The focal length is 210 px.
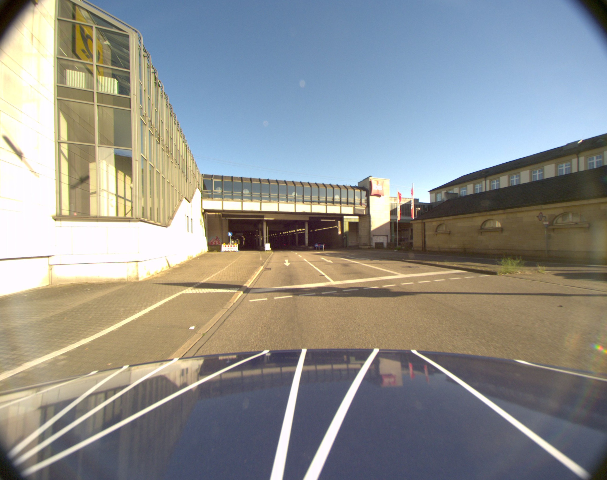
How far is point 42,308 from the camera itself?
16.8 ft

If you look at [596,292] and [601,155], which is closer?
[596,292]

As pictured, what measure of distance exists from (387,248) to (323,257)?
13.7 meters

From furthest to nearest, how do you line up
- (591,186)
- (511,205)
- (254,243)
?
(254,243) > (511,205) > (591,186)

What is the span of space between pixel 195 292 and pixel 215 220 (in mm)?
28986

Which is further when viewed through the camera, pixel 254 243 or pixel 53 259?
pixel 254 243

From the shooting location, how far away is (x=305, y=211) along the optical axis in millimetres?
31723

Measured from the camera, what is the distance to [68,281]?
24.3ft

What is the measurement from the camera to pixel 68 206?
788 centimetres

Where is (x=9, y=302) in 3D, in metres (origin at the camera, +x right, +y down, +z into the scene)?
(-7.86, 1.60, 5.68)

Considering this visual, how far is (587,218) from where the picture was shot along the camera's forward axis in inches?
507

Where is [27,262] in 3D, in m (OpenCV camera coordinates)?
(-8.49, 0.60, 6.53)

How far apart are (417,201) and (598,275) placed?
41.4m

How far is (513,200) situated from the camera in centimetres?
1683

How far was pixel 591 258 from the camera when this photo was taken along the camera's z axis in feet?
41.8

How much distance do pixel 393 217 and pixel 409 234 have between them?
9.43m

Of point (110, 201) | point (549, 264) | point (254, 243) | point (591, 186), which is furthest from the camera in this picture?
point (254, 243)

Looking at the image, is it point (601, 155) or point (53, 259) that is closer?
point (53, 259)

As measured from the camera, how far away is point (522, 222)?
15.8 m

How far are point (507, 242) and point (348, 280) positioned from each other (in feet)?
53.1

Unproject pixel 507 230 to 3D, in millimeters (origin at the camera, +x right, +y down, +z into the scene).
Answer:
(15846, -900, 16689)

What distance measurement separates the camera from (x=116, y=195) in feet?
37.3

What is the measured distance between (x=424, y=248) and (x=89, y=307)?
2624cm
